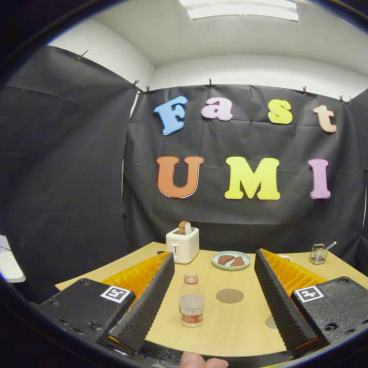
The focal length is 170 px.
Checking: how far is the coaster at 230,295 from my camera right now? Say it as you would aloud.
Forty-five centimetres
Distance of the round plate at 231,261 relative to the white toaster at 181,244? Say it as you would aloud.
Twenty-seven centimetres
i need the depth for the round plate at 231,261
Say it as you would aloud.
Seventy-three centimetres
Between the bottle at 192,300 and the white toaster at 181,244, how much farther out is the latter? Say it as you would aloud.
Forty-six centimetres
Estimate the distance from the camera to the spot at pixel 248,164. Say it as you would aloud.
One hundred one centimetres
